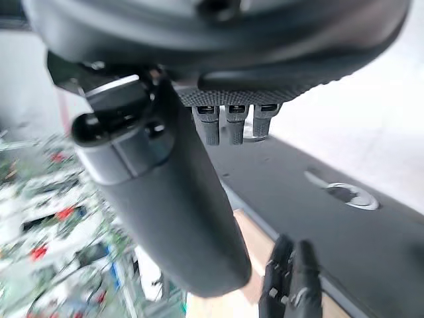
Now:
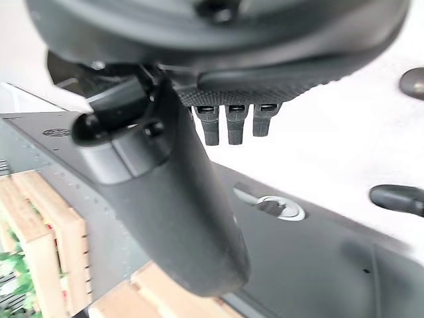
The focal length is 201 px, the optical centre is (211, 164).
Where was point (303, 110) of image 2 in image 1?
[397, 100]
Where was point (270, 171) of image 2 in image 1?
[347, 159]
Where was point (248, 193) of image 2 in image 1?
[319, 178]
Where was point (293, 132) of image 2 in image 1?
[380, 122]
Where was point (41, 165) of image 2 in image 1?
hidden
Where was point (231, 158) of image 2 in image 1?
[307, 142]
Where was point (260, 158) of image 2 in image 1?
[338, 145]
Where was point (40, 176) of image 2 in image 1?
hidden
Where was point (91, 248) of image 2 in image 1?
hidden
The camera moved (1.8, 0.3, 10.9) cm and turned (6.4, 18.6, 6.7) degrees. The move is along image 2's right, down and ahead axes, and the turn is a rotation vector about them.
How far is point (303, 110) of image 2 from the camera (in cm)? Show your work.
Same point in image 1: (397, 100)
Lens distortion: small
Without the rotation = (397, 100) rotated by (-6.4, -18.6, -6.7) degrees = (293, 120)
Parallax in x = 293 − 303 = -10 px
Pixels from centre = 293 − 211 = 82 px
Depth = (focal length × move right − pixels from centre × move ahead) ÷ parallax = (201 × 1.8 − 82 × 10.9) ÷ (-10) = (361.8 − 893.8) ÷ (-10) = -532 ÷ (-10) = 53.2 cm
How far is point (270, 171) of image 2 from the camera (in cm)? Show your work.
Same point in image 1: (347, 159)
Lens distortion: small
Without the rotation = (347, 159) rotated by (-6.4, -18.6, -6.7) degrees = (267, 171)
Parallax in x = 267 − 270 = -3 px, too small to triangulate
Estimated depth ≈ 63.1 cm
